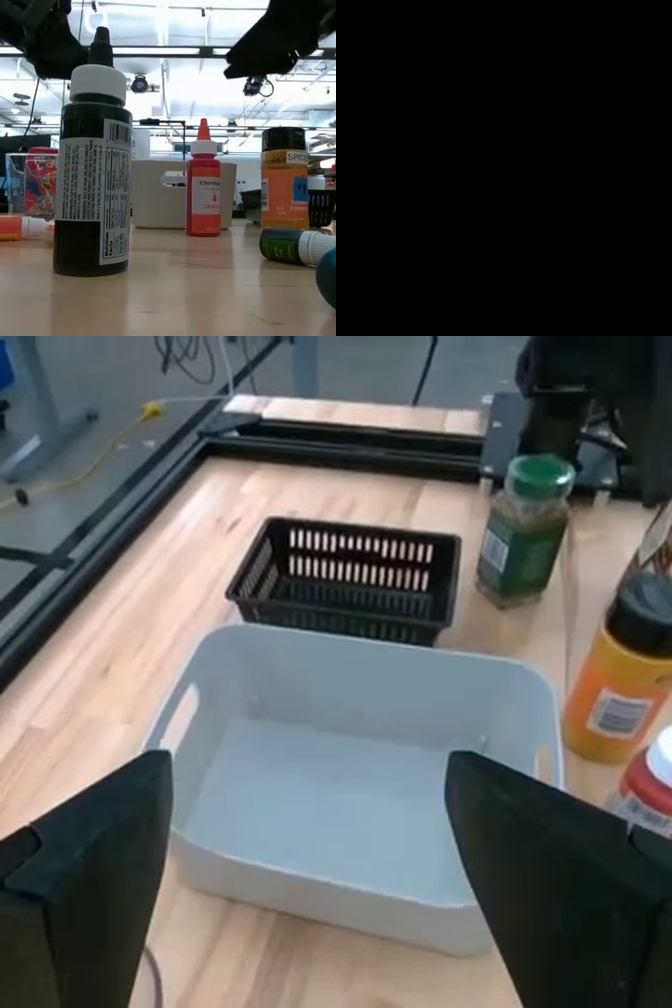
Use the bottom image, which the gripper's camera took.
How far is the black lid @ [661, 613] from the end effector fingertips, in centimeters? Tell me briefly.
Answer:
About 27.3 centimeters from the black lid @ [661, 613].
What forward distance along the tool axis separates the fingertips from the grey bin @ [347, 804], in centimeters? Tell me briefly.
Answer:
Something like 21.6 centimeters.
the move, not forward, that aims the claw at the grey bin @ [347, 804], in centimeters? Answer in a sentence.
Answer:
The move is 4.2 centimeters to the right and 13.9 centimeters down.
Specify the displacement of the fingertips to the green jar @ [525, 523], resolved along the gripper's left-right, up-down and forward-back axes. (in centimeters) Reply in plain English.
Answer:
Approximately 17.9 centimeters to the right, 1.2 centimeters up and 34.6 centimeters forward.
